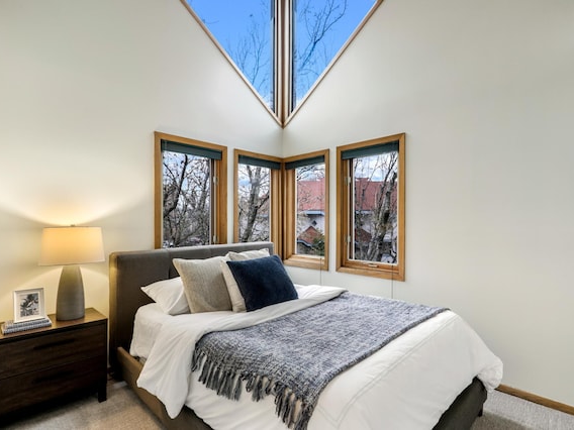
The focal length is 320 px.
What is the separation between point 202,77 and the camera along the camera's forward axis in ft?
11.7

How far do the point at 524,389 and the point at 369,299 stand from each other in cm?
137

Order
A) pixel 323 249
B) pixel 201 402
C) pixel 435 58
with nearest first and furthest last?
pixel 201 402 → pixel 435 58 → pixel 323 249

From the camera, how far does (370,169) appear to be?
362 centimetres

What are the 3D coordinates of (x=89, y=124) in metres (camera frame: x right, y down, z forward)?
(-1.65, -0.76, 2.79)

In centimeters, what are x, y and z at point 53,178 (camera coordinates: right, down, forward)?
(-183, -29, 262)

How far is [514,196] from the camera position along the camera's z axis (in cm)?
251

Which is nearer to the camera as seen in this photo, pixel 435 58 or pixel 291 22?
pixel 435 58

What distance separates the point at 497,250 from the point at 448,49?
1843 mm

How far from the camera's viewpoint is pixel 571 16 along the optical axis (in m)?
2.27

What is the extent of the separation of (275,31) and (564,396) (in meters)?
4.96

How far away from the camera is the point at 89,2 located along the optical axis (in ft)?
9.18

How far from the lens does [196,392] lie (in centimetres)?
176

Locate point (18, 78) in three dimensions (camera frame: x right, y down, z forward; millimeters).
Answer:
(-1981, -1013, 2485)

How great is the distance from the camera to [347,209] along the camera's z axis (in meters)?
3.82

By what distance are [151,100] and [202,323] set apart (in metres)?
2.23

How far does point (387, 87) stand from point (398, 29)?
56 centimetres

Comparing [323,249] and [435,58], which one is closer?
[435,58]

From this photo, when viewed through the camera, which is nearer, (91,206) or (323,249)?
(91,206)

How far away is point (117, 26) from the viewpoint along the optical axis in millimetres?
2956

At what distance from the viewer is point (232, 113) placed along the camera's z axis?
3874mm

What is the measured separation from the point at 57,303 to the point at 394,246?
2.97 meters

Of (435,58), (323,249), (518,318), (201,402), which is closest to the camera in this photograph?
(201,402)
